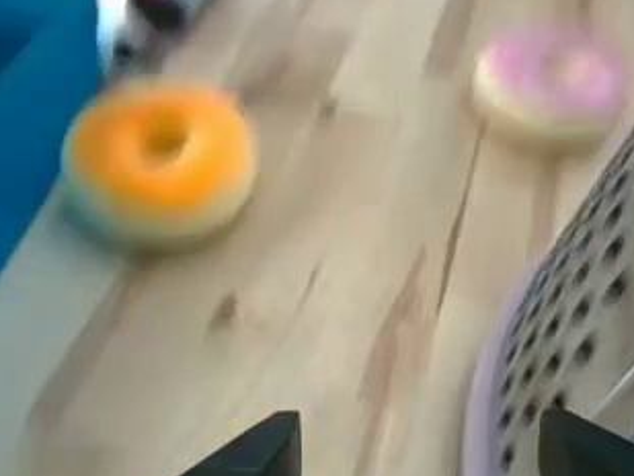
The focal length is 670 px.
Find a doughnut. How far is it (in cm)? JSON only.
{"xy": [161, 140], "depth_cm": 28.7}
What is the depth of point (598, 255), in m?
0.174
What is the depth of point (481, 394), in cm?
22.9
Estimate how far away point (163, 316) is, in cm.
26.1
